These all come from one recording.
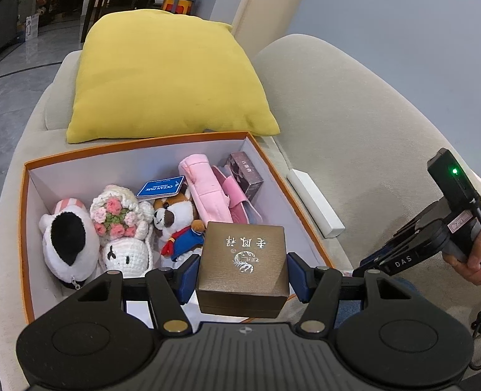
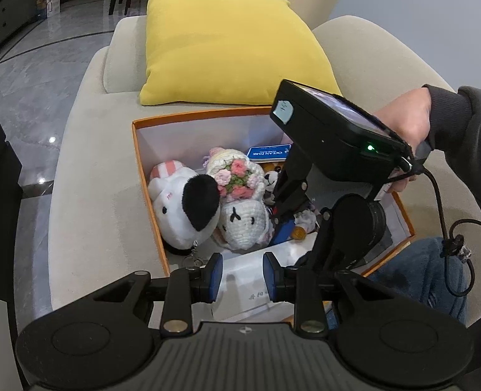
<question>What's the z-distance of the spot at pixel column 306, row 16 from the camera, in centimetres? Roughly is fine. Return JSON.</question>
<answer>{"value_cm": 127}</answer>
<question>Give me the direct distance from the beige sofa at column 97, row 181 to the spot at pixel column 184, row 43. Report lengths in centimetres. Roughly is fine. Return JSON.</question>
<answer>{"value_cm": 27}</answer>
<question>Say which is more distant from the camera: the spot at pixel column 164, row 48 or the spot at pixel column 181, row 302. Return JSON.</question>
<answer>{"value": "spot at pixel column 164, row 48"}</answer>
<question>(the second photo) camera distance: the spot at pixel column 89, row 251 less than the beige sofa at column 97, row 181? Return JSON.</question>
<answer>{"value": true}</answer>
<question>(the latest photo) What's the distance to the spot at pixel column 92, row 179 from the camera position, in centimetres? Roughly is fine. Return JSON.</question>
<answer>{"value_cm": 31}</answer>
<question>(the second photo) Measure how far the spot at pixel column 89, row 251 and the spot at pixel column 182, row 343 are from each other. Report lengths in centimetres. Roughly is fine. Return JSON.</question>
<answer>{"value_cm": 28}</answer>
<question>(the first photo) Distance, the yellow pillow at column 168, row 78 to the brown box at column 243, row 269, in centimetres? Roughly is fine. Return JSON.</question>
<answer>{"value_cm": 38}</answer>
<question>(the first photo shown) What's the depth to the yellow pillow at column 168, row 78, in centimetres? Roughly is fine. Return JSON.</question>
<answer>{"value_cm": 38}</answer>
